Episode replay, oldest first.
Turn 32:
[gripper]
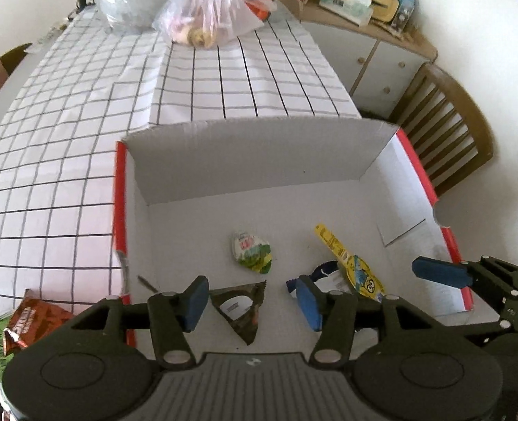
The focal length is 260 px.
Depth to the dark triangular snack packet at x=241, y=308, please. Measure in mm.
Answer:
194
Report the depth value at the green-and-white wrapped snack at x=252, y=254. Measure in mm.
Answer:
243
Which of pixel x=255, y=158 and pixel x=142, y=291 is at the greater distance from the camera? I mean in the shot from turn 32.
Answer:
pixel x=255, y=158
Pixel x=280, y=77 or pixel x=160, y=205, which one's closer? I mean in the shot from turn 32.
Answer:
pixel x=160, y=205
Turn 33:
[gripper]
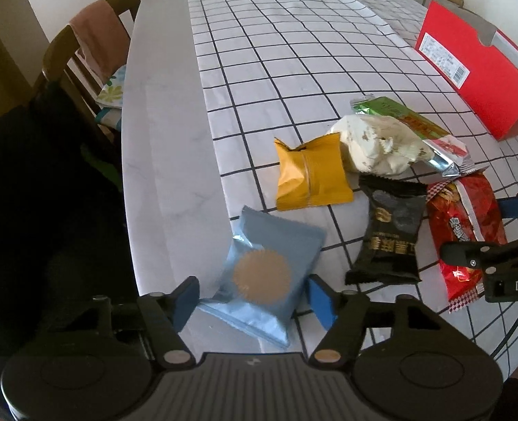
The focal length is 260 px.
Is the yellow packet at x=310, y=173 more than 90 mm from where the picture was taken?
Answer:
yes
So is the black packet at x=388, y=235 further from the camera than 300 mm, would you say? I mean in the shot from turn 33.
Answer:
no
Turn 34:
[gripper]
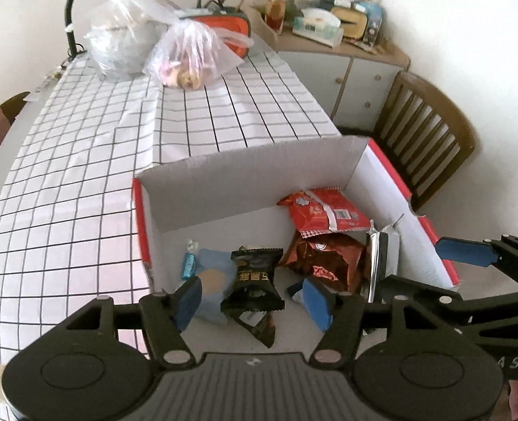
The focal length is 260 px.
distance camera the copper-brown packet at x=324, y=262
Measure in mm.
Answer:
253
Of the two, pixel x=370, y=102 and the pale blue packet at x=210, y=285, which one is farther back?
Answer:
pixel x=370, y=102
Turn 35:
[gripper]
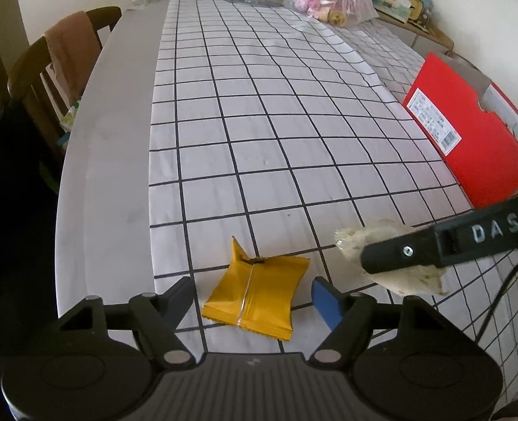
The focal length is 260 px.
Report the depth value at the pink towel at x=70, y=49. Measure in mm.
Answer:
421
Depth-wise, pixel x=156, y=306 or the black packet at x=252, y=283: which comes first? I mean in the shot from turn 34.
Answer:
pixel x=156, y=306
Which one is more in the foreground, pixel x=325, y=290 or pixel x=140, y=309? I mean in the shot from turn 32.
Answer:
pixel x=140, y=309
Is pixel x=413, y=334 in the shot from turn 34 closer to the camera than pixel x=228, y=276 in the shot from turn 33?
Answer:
yes
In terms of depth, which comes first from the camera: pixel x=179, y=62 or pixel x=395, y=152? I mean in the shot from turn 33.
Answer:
pixel x=395, y=152
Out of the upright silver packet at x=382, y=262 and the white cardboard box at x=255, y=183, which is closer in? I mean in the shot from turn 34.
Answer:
upright silver packet
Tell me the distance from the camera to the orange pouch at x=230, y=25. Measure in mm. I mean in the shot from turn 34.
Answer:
477
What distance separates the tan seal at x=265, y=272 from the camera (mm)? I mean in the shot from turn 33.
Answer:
146
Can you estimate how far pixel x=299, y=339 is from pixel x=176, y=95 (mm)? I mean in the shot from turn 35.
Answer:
267
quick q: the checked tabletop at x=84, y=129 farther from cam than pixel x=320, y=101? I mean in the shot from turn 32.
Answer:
no
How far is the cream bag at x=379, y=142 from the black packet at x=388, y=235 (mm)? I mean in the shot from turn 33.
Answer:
59
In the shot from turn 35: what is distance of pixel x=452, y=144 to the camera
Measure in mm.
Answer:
259
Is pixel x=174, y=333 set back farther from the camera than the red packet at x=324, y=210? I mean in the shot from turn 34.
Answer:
no
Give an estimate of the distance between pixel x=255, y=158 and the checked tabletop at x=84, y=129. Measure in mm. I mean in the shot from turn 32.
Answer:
266
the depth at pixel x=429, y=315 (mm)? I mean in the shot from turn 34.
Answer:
71
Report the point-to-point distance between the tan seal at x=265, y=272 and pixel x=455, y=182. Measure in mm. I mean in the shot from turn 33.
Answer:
164
